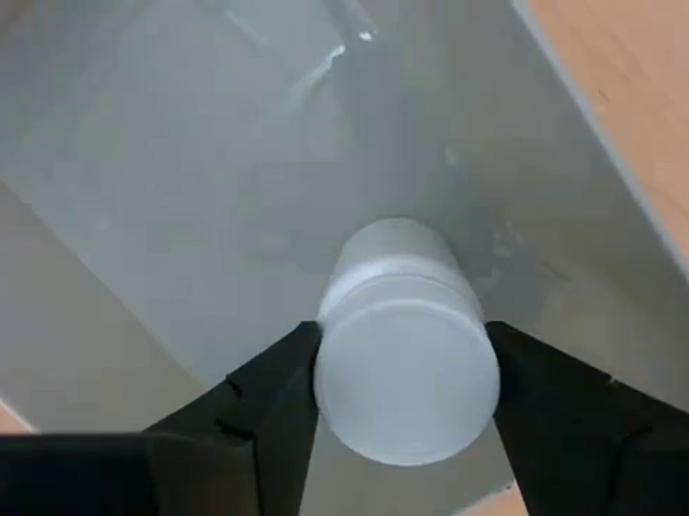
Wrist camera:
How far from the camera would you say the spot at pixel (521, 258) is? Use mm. 150
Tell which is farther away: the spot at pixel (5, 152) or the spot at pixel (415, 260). spot at pixel (5, 152)
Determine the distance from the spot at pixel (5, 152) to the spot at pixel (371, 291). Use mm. 138
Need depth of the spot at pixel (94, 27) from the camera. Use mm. 139
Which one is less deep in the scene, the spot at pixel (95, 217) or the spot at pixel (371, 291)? spot at pixel (371, 291)
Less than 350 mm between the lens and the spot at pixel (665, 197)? yes
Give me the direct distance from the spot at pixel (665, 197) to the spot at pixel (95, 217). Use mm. 186
